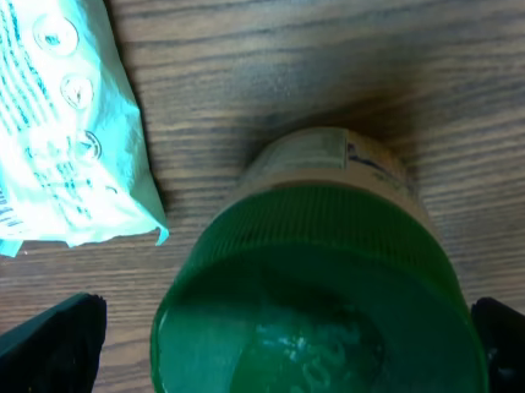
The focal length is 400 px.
**Tool tip moves 10cm along its heading. Still short of the snack packet at 12,70 afterwards?**
no

**Is the snack packet at 12,70 further left than the gripper is?**
yes

**In the end effector frame, what up/down move lines me up with the snack packet at 12,70?**
4.8cm up

